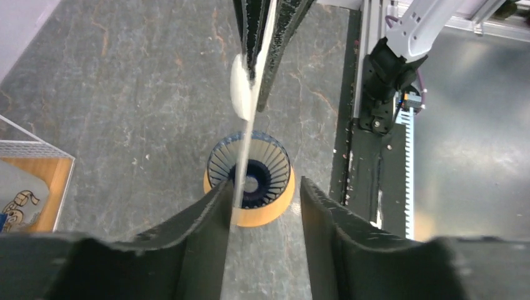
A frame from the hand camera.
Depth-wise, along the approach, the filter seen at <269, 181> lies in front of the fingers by 11.7 cm.
